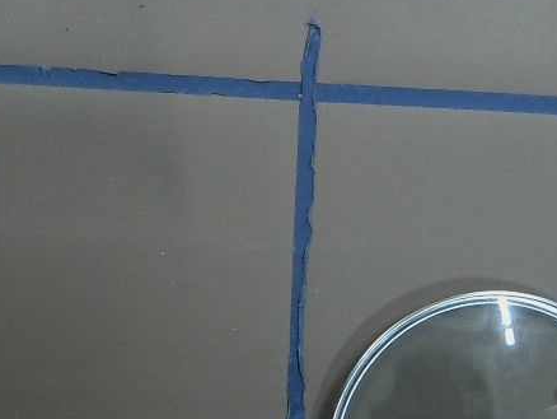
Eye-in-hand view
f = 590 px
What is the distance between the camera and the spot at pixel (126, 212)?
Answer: 0.303 metres
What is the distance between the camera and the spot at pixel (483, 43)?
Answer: 0.312 metres
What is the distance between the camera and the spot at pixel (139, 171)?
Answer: 0.303 metres
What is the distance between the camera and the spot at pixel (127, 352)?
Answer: 0.302 metres
